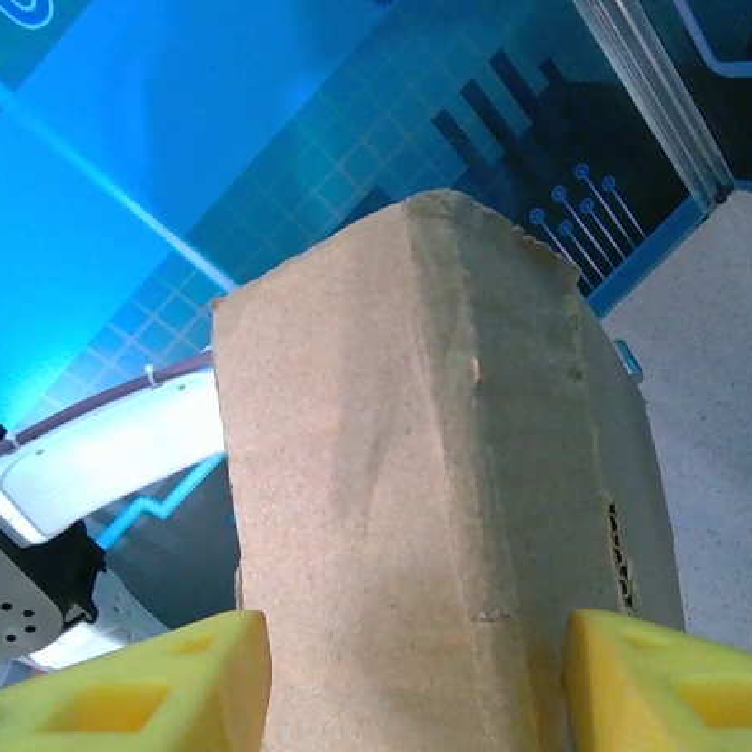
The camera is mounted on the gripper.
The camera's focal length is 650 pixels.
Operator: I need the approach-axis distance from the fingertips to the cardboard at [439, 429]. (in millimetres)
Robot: around 17 millimetres
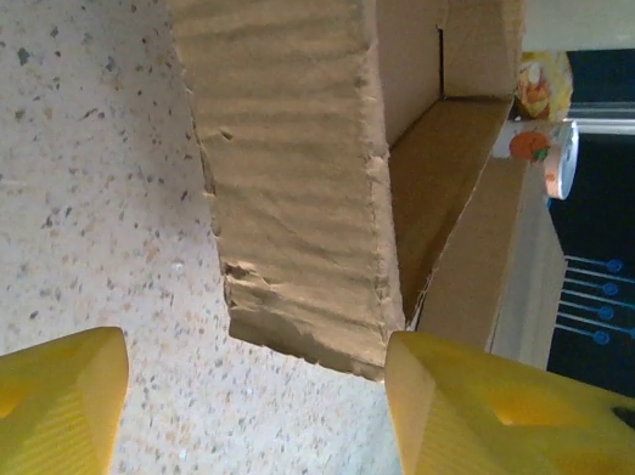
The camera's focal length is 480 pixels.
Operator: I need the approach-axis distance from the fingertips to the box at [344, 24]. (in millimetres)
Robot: around 27 millimetres
